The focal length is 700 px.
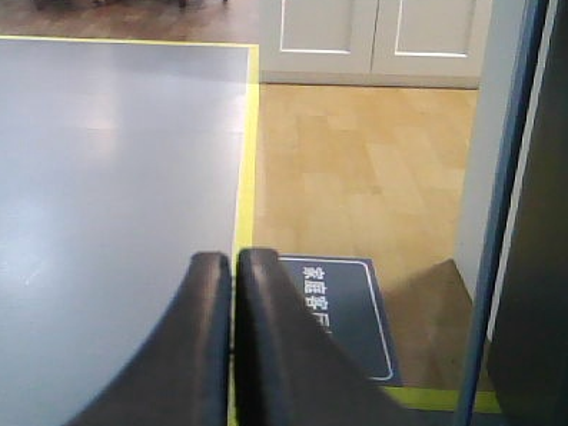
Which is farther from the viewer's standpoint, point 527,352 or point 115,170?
point 115,170

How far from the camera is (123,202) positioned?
6.633ft

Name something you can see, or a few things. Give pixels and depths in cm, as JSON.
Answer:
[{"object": "floor", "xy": [6, 177], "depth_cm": 210.5}]

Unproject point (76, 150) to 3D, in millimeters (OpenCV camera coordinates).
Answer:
(-684, -203, 2288)

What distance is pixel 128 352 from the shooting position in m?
1.594

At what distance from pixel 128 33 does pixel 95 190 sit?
6.127 feet

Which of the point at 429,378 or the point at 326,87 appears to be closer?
the point at 429,378

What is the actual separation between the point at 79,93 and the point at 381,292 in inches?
61.63

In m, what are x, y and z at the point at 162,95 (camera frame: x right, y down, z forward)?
(-0.486, -0.471, 2.777)

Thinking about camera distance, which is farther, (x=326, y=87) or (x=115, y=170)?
(x=326, y=87)

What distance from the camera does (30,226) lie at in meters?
1.852

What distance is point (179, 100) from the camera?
2738 mm

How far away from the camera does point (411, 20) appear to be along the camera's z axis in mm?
2926

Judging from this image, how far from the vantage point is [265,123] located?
2678mm

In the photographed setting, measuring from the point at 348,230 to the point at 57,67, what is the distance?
5.679ft

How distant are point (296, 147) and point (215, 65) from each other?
0.911m

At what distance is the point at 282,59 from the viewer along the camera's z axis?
3.007 m

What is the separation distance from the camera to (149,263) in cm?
181.1
